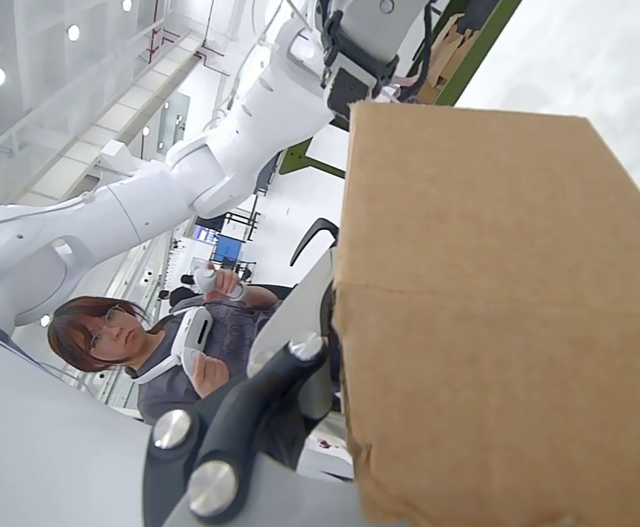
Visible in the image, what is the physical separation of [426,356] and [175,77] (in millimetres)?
7190

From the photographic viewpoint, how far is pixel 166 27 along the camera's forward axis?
6.216m

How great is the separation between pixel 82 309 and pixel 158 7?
7249 mm

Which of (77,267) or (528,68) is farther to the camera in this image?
(77,267)

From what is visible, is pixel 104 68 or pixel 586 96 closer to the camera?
pixel 586 96

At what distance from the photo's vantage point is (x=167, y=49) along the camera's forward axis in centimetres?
614.7

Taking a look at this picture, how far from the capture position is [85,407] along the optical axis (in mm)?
369

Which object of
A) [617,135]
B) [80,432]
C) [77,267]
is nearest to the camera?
[617,135]

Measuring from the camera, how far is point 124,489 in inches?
13.35

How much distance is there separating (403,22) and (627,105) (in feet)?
0.704

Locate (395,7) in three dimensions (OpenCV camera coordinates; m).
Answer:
(0.042, -0.149, 0.187)

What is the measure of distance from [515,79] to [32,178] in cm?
590.2

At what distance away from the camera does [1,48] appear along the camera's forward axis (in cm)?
396.2

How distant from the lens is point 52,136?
4900mm

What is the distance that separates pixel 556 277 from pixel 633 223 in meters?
0.030

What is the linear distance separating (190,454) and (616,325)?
8.5cm

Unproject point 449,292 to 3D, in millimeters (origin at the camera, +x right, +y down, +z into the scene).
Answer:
(24, 5, 64)

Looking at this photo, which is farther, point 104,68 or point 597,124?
point 104,68

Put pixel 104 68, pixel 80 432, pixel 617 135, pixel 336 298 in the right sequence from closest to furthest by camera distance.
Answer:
pixel 336 298 → pixel 617 135 → pixel 80 432 → pixel 104 68

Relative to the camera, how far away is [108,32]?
17.347 feet

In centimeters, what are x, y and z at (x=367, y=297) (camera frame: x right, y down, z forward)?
(0.9, 0.6, 6.4)

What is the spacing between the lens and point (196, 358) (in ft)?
2.857

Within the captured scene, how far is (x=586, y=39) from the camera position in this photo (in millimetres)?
290
